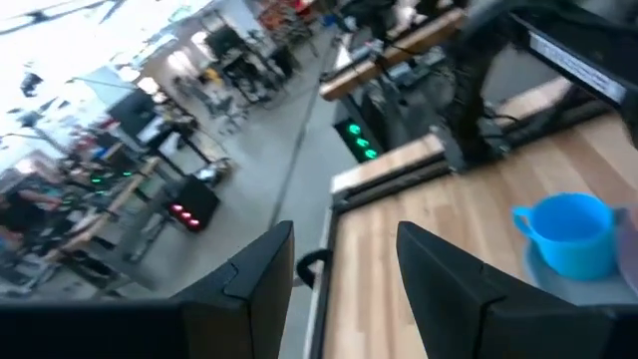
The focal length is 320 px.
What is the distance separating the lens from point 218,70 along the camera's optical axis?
18.604ft

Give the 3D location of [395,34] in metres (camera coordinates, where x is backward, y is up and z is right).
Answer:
(-1.661, 0.765, 0.382)

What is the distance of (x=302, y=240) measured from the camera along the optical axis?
2.394m

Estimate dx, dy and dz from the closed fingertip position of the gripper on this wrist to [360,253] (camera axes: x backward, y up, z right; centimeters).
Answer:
(-60.8, -13.9, 7.6)

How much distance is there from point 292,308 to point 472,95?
1666 millimetres

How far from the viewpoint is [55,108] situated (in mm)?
4032

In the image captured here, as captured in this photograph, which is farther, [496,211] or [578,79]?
[496,211]

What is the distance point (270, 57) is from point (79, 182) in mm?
3777

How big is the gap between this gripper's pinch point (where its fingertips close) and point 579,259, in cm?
43.8

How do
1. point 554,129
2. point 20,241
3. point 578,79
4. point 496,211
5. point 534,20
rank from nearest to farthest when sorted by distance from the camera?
point 578,79 → point 534,20 → point 496,211 → point 554,129 → point 20,241

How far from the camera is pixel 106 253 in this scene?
10.431 ft

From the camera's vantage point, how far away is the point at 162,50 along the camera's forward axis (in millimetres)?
5215

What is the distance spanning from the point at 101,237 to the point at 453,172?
3747 mm

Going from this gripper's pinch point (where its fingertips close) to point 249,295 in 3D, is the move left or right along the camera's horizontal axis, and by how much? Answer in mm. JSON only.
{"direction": "left", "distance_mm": 24}

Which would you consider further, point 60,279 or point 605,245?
point 60,279

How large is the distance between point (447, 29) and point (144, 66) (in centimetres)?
500.0

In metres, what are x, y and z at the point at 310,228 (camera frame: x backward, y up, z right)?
(-2.458, -0.352, -0.083)

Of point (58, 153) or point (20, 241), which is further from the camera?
point (58, 153)

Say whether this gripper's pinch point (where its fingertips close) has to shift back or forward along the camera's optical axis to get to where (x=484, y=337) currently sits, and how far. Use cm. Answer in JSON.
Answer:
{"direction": "back", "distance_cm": 5.0}

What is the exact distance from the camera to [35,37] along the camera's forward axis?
3.934 meters

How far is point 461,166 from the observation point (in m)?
0.705

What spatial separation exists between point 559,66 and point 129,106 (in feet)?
14.814

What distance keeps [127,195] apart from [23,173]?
1.450m

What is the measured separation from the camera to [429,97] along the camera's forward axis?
2550 millimetres

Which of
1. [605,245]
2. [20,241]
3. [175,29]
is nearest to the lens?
[605,245]

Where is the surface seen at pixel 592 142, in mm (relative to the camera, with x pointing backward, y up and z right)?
(-586, 74, 498)

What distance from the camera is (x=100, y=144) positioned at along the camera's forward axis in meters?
3.965
